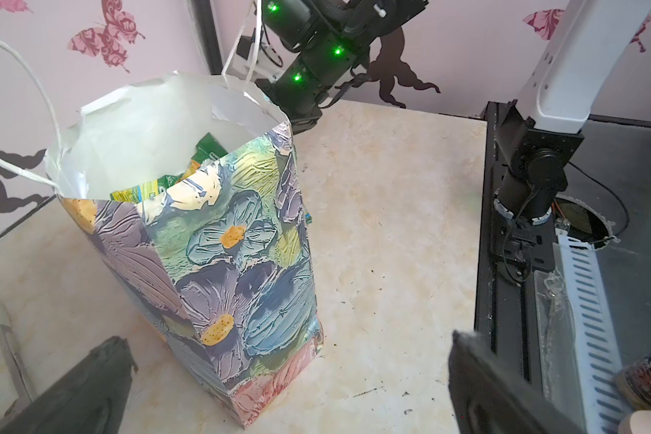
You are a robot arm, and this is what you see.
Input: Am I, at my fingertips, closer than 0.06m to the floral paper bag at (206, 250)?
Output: No.
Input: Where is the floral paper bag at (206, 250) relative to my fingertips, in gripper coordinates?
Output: 0.050m left, 0.054m down, 0.110m forward.
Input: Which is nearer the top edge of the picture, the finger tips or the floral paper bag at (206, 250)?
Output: The floral paper bag at (206, 250).
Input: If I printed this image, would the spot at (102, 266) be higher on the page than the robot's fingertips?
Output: Yes.
